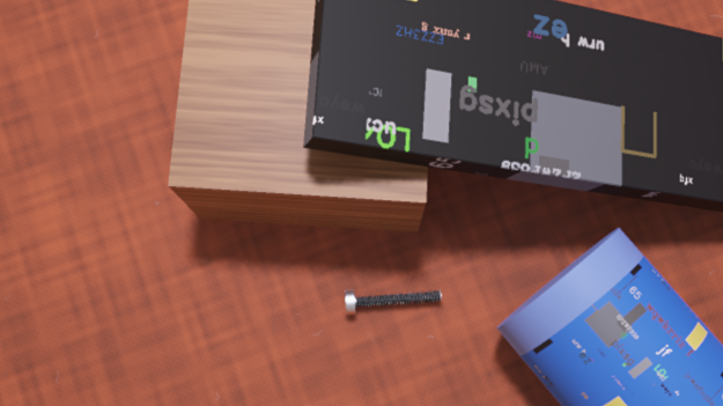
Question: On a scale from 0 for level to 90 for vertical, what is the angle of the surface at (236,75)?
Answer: 0 deg

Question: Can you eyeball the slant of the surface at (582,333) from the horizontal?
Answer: 26 deg

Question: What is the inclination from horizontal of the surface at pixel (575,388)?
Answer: 58 deg

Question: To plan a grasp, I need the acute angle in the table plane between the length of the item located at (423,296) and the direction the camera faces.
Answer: 89 deg

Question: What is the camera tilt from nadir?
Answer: 13 deg

